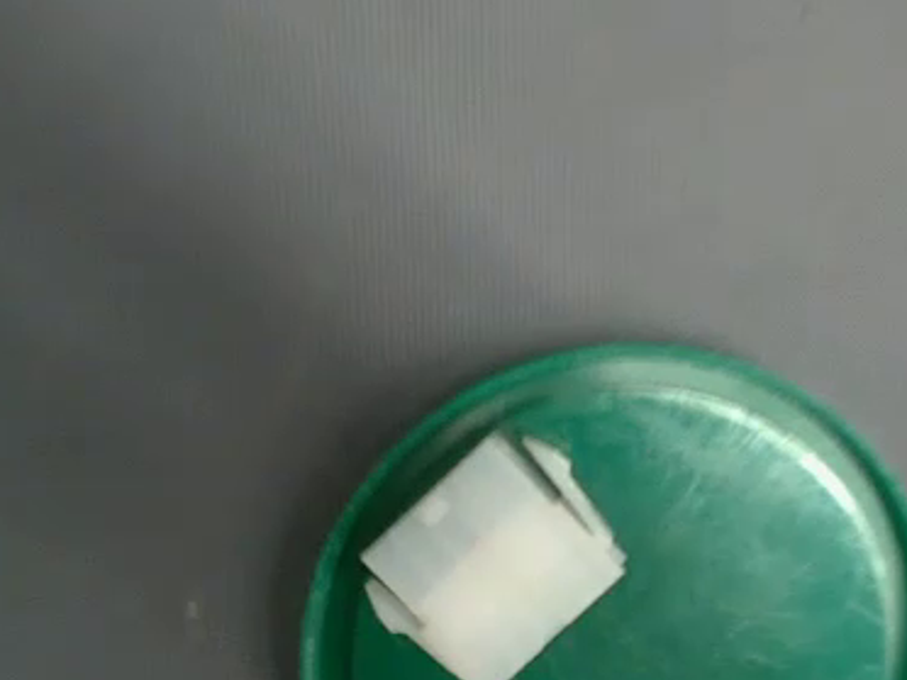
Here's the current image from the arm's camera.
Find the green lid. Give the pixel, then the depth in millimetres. [771, 639], 204 mm
